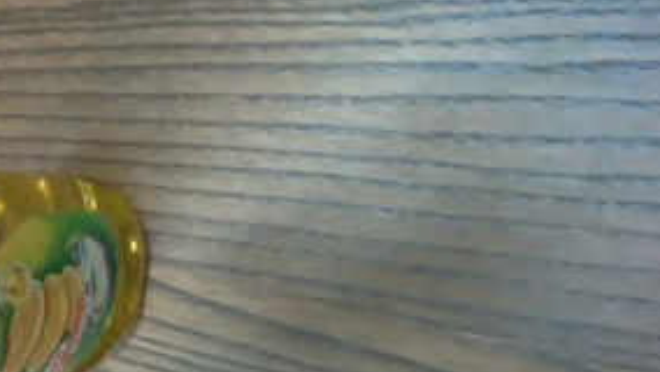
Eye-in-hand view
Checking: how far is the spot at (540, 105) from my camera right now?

215 mm

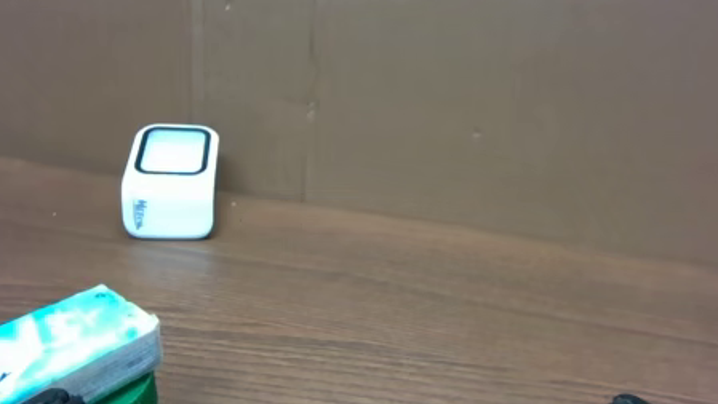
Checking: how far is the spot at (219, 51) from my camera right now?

608 mm

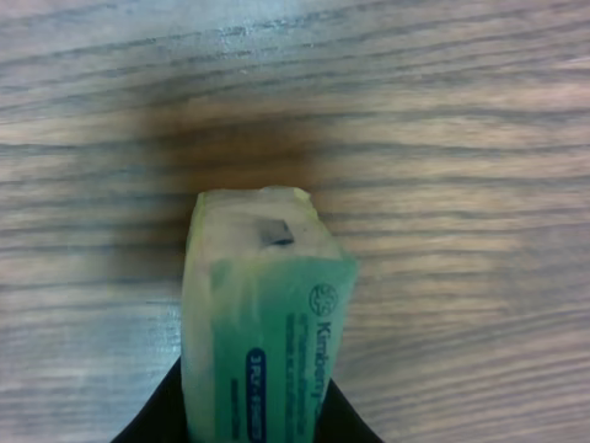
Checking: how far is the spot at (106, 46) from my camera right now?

88 mm

